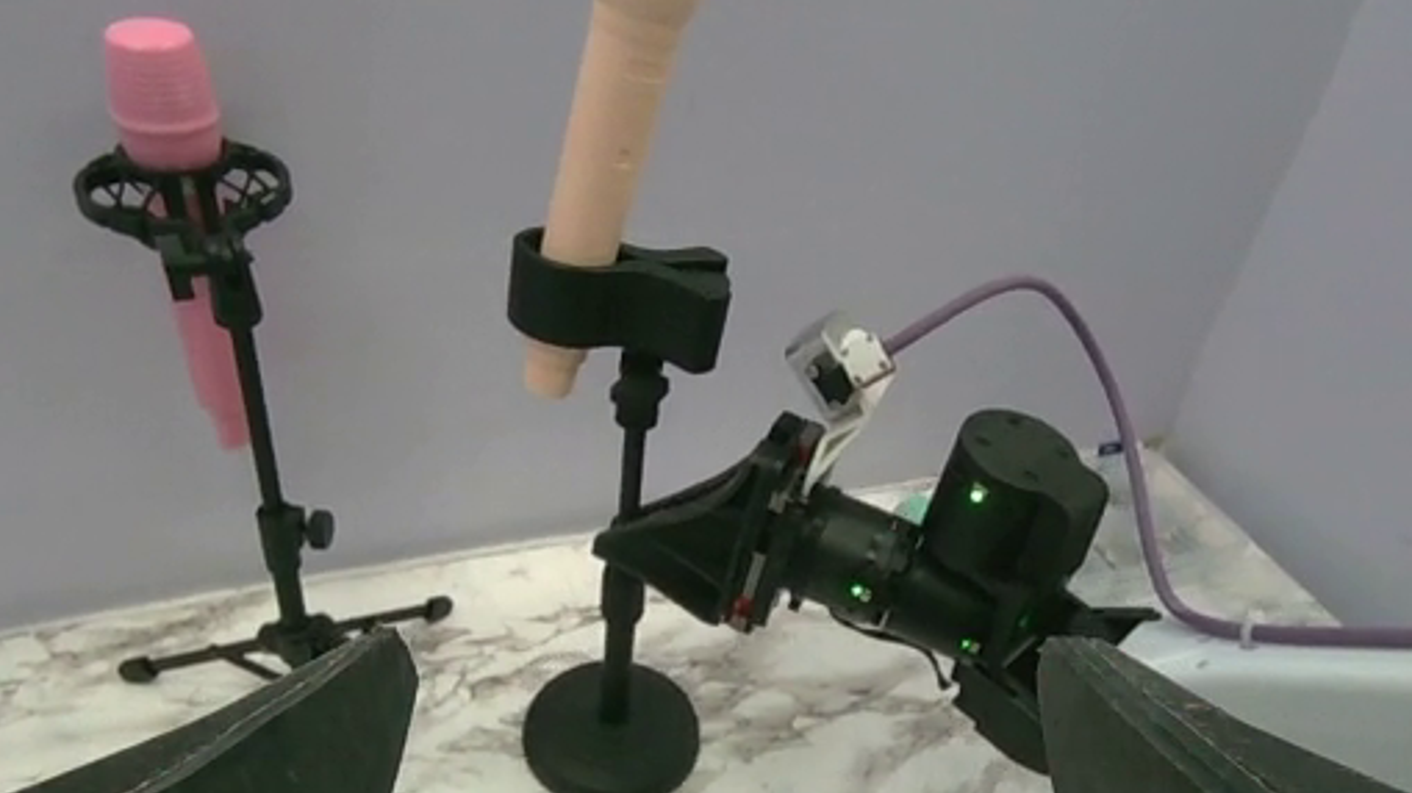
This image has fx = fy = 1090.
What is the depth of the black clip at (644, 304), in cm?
48.8
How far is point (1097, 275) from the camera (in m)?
0.900
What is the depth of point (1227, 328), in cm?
99.8
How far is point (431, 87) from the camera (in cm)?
59.1
